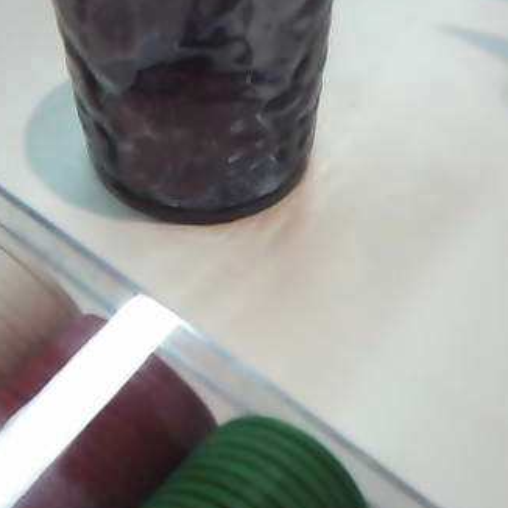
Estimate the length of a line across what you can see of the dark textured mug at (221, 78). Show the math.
Actual size ≈ 6.8 cm
Edges: (70, 78), (321, 78)
Size in the image = 321 − 70 = 251 px
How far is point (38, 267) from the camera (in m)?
0.15
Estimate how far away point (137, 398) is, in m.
0.13
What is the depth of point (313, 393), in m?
0.18
